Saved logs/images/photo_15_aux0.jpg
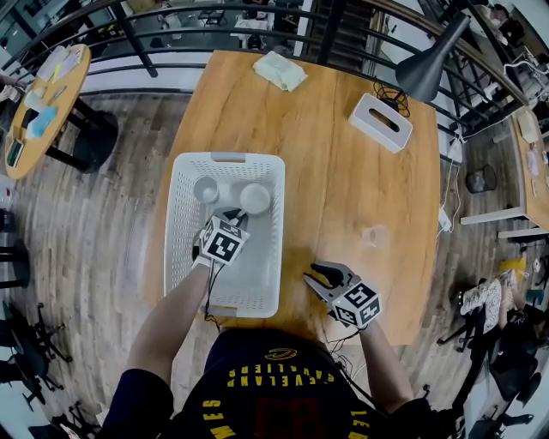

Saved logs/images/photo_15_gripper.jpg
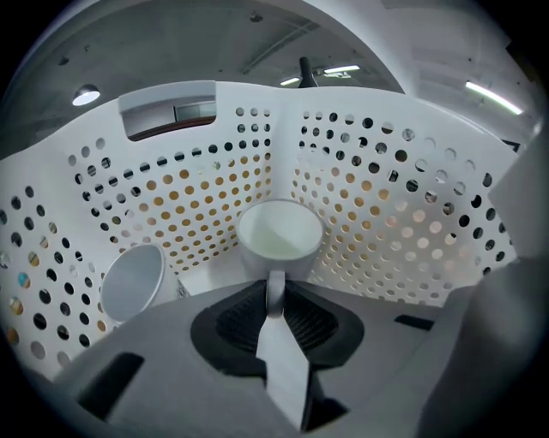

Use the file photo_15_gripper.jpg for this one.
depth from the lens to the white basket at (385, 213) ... 8.6 cm
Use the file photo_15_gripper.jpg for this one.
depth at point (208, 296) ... 5.4 cm
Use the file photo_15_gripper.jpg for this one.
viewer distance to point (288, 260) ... 8.4 cm
